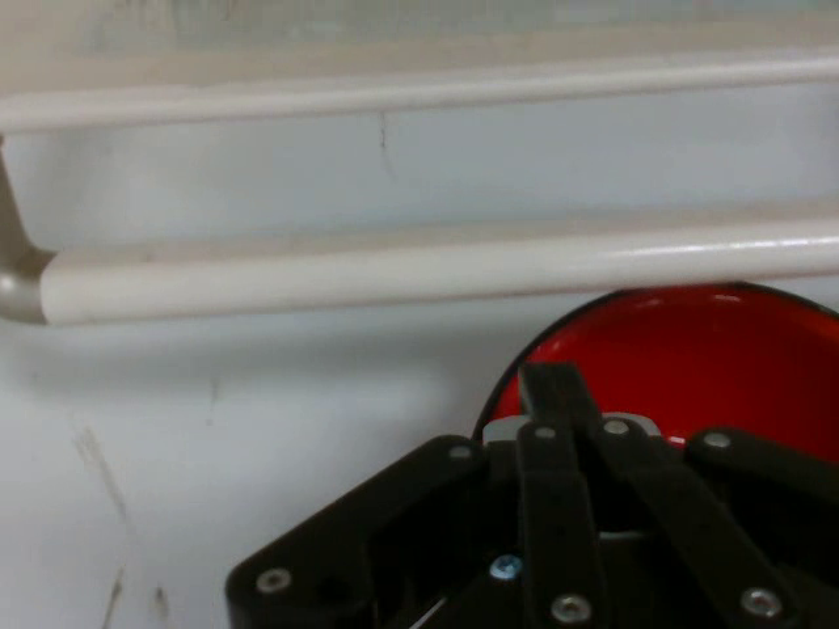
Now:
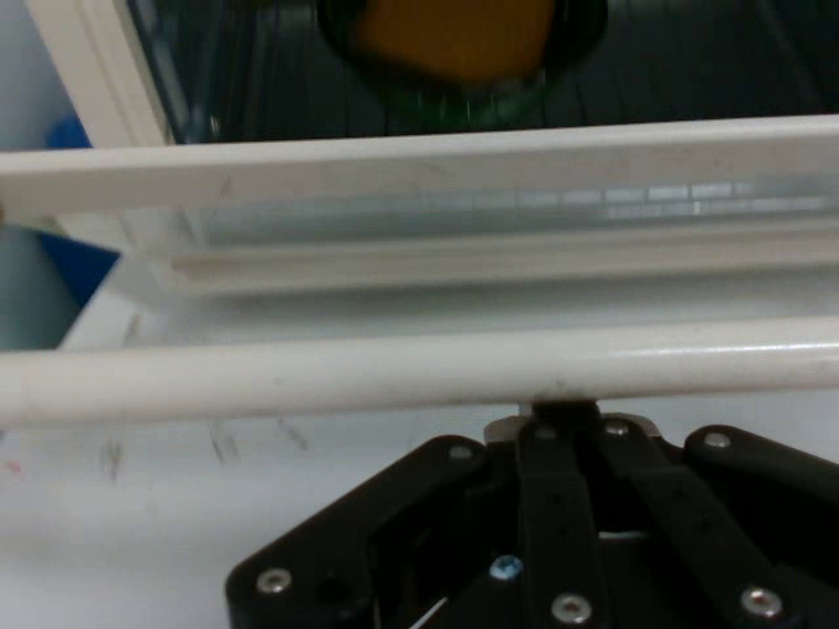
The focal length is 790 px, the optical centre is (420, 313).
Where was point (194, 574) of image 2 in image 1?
[159, 206]
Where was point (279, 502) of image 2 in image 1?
[245, 141]
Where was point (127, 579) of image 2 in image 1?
[89, 211]
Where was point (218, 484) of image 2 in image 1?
[178, 125]
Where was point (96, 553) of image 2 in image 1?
[54, 188]
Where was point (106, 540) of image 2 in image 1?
[64, 177]
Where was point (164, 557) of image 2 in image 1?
[126, 191]
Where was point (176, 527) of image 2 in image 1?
[137, 164]
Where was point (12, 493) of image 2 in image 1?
out of view
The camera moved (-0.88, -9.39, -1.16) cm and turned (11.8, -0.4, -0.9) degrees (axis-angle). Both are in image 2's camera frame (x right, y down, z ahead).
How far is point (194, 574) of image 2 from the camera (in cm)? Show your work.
In image 1: (159, 206)
Lens distortion: small
Corrected for the turn = (159, 206) rotated by (-11.8, 0.4, 0.9) degrees = (167, 365)
Parallax in y = 365 - 574 = -209 px
Pixels from centre = 365 - 313 = 52 px
Depth = (focal length · move down - pixels from centre · move ahead) / parallax = (790 · (-9.39) - 52 · (-1.16)) / (-209) = (-7418.1 - (-60.32)) / (-209) = -7357.78 / (-209) = 35.2 cm
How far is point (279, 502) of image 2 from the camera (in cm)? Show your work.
In image 1: (245, 141)
Lens distortion: small
Corrected for the turn = (245, 141) rotated by (-11.8, 0.4, 0.9) degrees = (256, 304)
Parallax in y = 304 - 502 = -198 px
Pixels from centre = 304 - 313 = -9 px
Depth = (focal length · move down - pixels from centre · move ahead) / parallax = (790 · (-9.39) - (-9) · (-1.16)) / (-198) = (-7418.1 - 10.44) / (-198) = -7428.54 / (-198) = 37.5 cm
